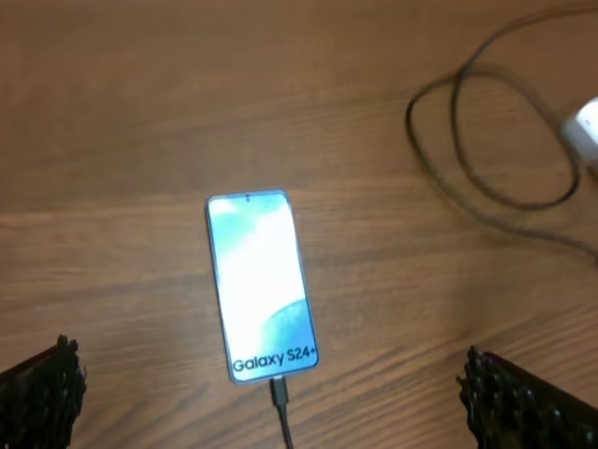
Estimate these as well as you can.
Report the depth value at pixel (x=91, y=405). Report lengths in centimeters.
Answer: 29.1
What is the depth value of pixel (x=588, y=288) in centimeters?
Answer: 45.1
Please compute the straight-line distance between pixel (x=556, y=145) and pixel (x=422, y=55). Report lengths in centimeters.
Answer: 19.4
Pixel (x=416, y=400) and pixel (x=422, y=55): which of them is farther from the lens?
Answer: pixel (x=422, y=55)
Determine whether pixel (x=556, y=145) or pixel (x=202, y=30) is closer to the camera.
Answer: pixel (x=202, y=30)
